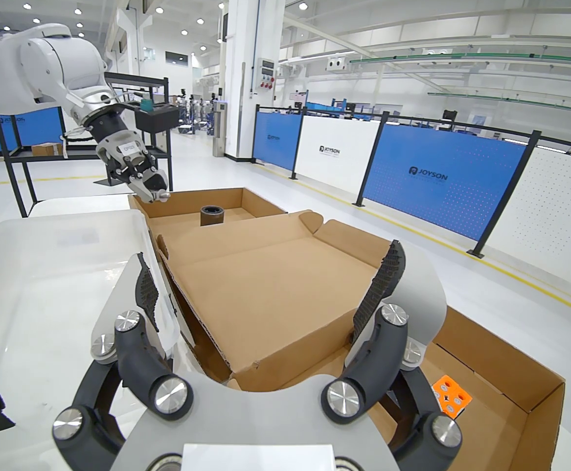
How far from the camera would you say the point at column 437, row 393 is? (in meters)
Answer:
0.237 m
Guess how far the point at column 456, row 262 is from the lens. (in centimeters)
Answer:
226.3 cm
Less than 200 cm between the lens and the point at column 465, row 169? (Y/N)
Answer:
N
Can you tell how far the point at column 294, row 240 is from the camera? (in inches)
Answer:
19.4 in
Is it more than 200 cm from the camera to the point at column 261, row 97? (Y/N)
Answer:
Y
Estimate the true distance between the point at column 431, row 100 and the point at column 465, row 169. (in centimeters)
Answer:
229.1 cm
